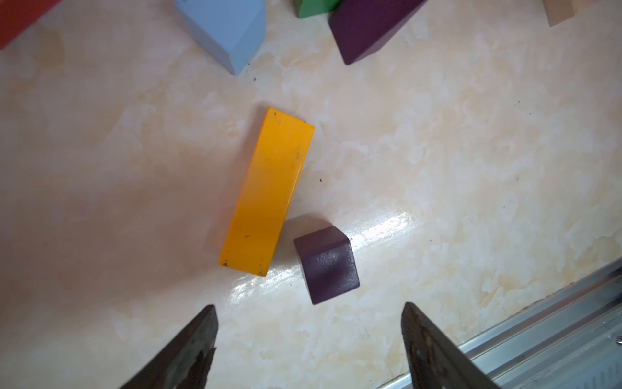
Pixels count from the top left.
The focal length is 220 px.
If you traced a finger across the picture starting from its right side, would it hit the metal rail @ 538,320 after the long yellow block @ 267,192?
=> no
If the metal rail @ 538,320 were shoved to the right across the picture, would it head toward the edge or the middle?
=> the edge
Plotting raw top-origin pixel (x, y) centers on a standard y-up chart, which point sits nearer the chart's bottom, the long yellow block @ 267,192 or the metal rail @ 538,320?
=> the long yellow block
